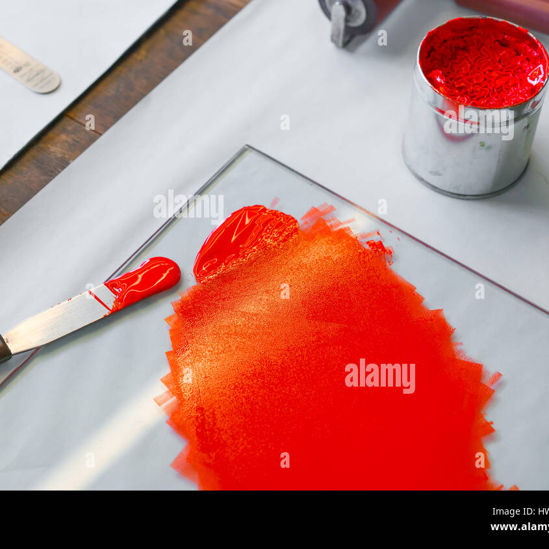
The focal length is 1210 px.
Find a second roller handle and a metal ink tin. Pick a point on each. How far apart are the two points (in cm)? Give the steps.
Second roller handle: at (518, 6), depth ≈ 91.5 cm
Metal ink tin: at (469, 136), depth ≈ 80.4 cm
Offset across the image ≈ 12.5 cm
Depth offset = 91.5 − 80.4 = 11.1 cm
Distance = √(offset across the image² + depth offset²) = √(12.5² + 11.1²) = 16.7 cm
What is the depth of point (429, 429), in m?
0.757
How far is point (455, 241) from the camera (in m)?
0.843
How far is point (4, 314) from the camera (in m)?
0.824
